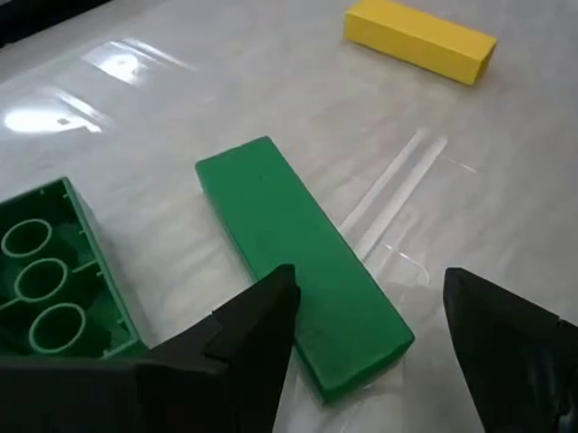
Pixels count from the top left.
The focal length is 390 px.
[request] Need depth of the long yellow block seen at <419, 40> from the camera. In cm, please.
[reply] I'd estimate 18.6 cm.
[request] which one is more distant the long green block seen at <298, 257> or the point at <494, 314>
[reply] The long green block seen at <298, 257> lies farther out.
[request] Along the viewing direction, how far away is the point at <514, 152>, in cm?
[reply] It's 15.8 cm away.
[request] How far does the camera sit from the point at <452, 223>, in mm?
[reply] Maybe 138 mm.
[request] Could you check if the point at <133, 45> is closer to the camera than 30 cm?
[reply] yep
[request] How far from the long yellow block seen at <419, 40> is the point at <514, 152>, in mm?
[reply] The distance is about 73 mm.
